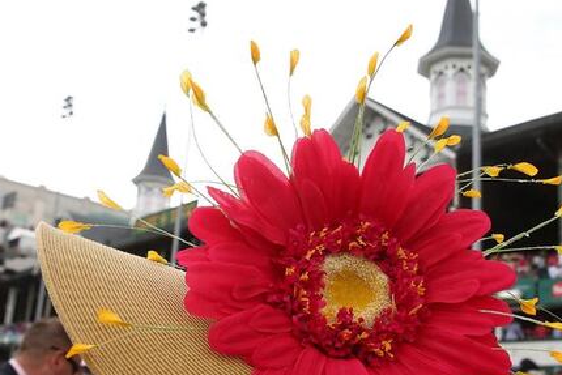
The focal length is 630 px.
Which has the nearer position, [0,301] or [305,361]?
[305,361]

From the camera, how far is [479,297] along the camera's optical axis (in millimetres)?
1137

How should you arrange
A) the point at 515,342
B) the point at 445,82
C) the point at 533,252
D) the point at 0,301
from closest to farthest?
the point at 515,342 < the point at 533,252 < the point at 445,82 < the point at 0,301

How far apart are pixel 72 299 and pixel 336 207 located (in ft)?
1.53

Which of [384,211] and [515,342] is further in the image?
[515,342]

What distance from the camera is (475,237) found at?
1167 mm

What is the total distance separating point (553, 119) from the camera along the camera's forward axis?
20.1 m

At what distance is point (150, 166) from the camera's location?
59946 mm

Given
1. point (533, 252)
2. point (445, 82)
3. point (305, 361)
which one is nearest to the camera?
point (305, 361)

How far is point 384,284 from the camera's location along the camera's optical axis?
110 centimetres

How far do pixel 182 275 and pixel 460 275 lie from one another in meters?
0.58

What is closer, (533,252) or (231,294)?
(231,294)

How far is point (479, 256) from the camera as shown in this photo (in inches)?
45.9

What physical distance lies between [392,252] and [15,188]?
72.0m

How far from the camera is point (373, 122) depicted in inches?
1019

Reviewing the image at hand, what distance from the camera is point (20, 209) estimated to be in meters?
63.5

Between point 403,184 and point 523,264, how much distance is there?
822 inches

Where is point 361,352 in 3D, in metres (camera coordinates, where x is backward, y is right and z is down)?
(-1.03, 0.13, 0.27)

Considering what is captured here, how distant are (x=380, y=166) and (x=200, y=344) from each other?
1.44ft

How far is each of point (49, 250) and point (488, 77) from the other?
39440 millimetres

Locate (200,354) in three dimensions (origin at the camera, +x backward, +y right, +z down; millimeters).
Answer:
(-1009, -127, 267)

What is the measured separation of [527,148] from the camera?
72.8 ft

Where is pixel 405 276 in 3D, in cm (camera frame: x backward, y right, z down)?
(-110, 22, 16)
